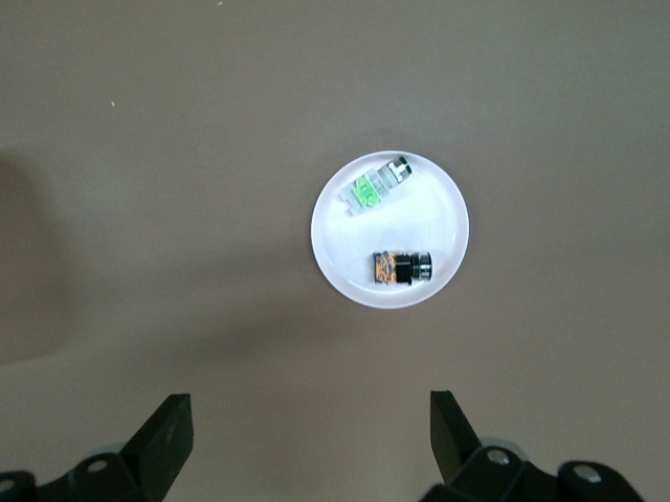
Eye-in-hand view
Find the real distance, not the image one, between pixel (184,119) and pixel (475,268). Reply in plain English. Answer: The 3D distance between pixel (184,119) and pixel (475,268) comes to 389 mm.
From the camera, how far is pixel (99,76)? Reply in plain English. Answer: The camera sees pixel (99,76) at a depth of 459 mm.
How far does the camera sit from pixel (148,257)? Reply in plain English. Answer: From where the picture was taken, pixel (148,257) is about 494 mm away.
